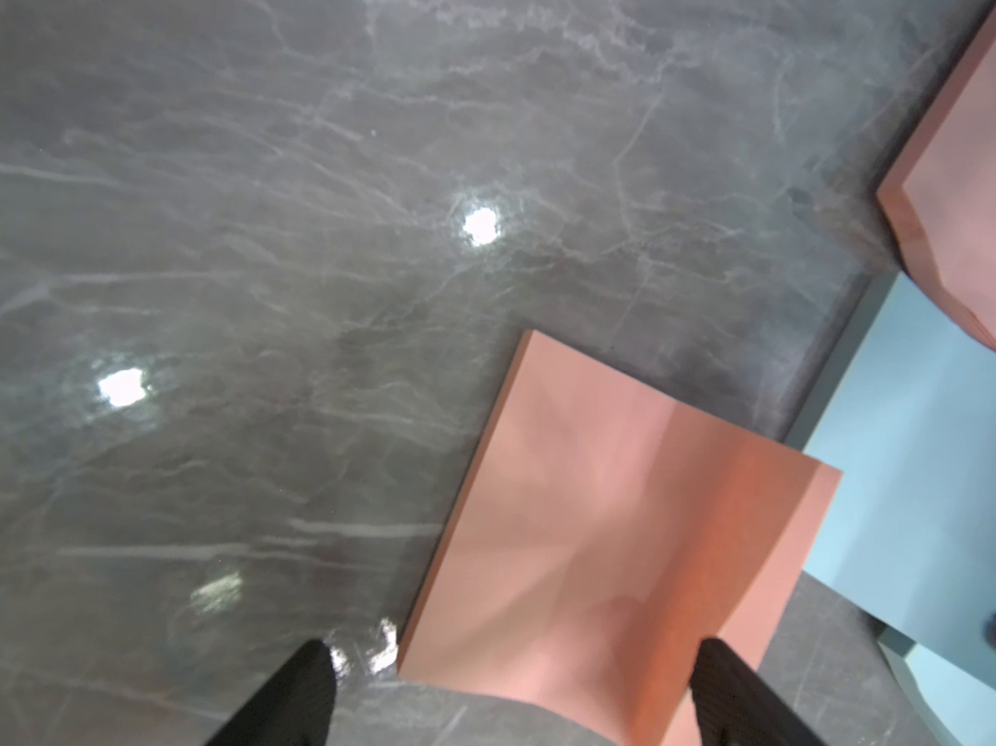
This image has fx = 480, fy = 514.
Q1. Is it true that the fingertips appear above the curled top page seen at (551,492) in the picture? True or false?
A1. false

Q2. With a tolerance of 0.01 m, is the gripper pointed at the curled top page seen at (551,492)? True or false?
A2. false

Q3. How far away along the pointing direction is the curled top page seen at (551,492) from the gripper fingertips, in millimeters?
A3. 26

